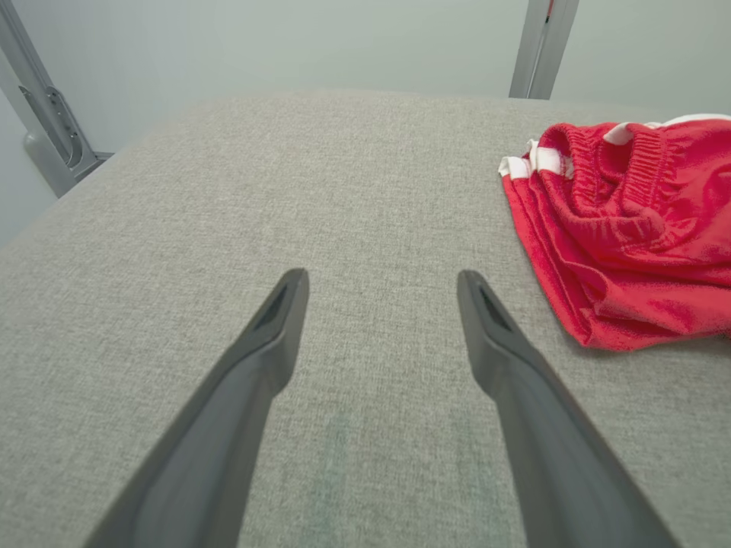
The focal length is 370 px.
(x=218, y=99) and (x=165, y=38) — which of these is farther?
(x=165, y=38)

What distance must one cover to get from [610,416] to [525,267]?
3.09 inches

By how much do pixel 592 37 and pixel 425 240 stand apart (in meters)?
0.60

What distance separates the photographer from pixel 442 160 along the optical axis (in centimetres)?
26.6

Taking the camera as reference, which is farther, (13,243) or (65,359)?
(13,243)

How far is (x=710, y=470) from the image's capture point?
0.430ft

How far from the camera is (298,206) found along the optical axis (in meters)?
0.24

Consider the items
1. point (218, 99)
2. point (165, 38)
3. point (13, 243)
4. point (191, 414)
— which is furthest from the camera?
point (165, 38)

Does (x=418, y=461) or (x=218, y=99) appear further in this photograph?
(x=218, y=99)

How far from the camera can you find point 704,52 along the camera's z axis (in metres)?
0.55

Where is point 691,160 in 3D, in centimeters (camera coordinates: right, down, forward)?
(17.3, -6.0, 18.7)

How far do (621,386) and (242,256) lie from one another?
0.19 meters

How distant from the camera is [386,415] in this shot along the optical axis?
0.15m

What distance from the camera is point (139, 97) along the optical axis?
77.8 centimetres

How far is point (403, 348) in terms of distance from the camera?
0.17m

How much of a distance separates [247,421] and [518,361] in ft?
0.18

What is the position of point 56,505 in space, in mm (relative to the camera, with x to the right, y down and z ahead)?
(-113, 85, 134)

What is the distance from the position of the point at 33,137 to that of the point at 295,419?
747 millimetres

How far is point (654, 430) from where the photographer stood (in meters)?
0.14

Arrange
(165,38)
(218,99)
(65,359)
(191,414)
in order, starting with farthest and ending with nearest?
(165,38)
(218,99)
(65,359)
(191,414)

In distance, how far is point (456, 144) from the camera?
0.28 meters

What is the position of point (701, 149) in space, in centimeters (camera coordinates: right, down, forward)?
(17.8, -6.6, 18.6)

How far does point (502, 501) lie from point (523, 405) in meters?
0.09
